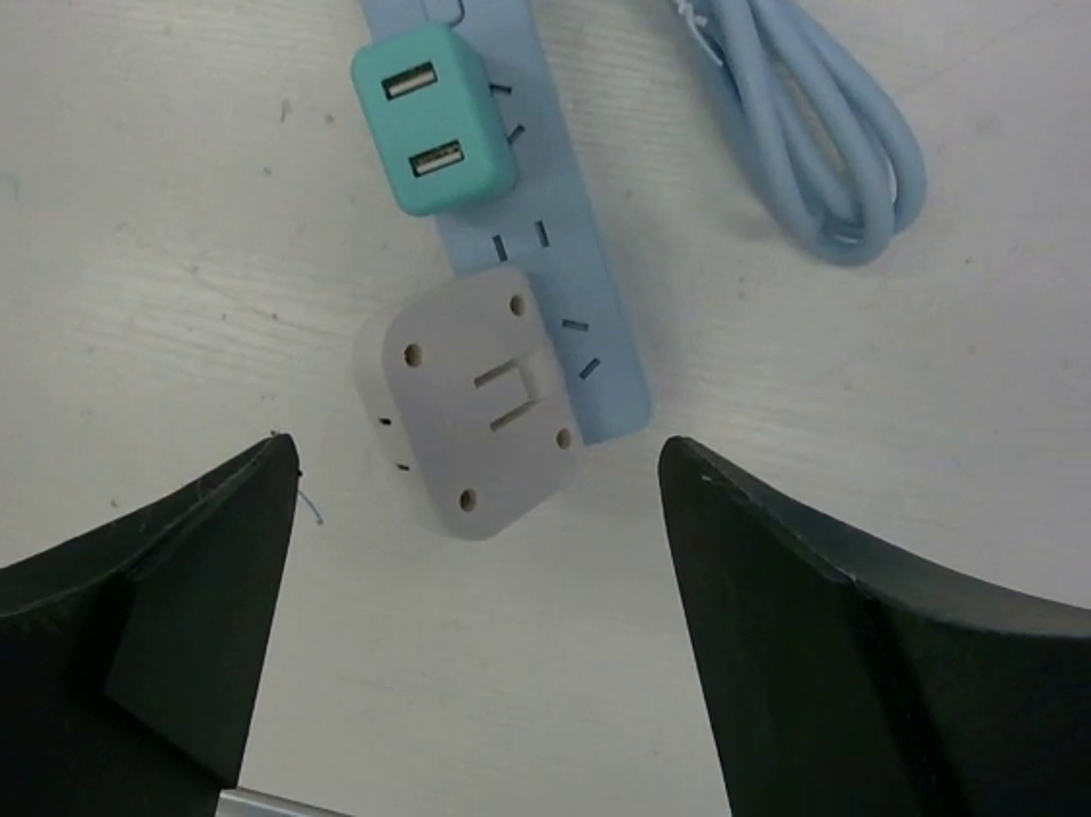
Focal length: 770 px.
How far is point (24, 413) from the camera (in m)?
0.288
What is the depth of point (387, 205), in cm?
25.1
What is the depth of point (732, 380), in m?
0.250
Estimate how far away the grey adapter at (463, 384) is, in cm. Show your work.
True size ≈ 6.5 cm
Edges: (424, 292), (520, 515)
Size in pixels = sqrt((520 - 424)^2 + (515 - 292)^2) = 243 px
Distance from the camera = focal length * true size / size in pixels = 770 * 6.5 / 243 = 20.6 cm
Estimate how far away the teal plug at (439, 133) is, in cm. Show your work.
True size ≈ 4.1 cm
Edges: (402, 31), (466, 207)
Size in pixels = sqrt((466 - 402)^2 + (207 - 31)^2) = 187 px
Distance from the camera = focal length * true size / size in pixels = 770 * 4.1 / 187 = 16.9 cm
